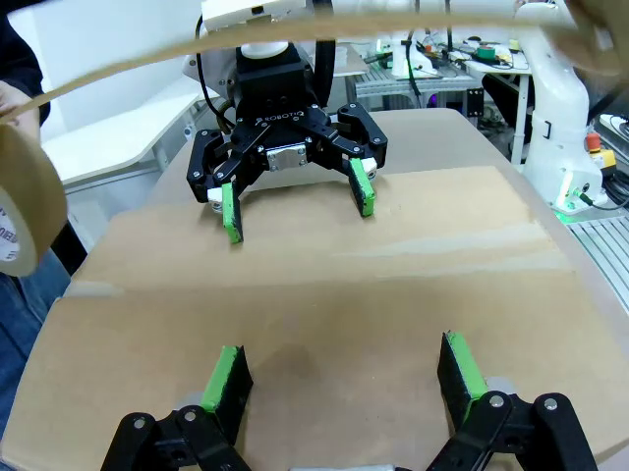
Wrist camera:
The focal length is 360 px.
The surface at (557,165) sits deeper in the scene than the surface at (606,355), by 42 cm.
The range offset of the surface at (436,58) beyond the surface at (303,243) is 151 cm.
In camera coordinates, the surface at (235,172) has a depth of 25 cm.
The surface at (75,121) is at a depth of 137 cm.
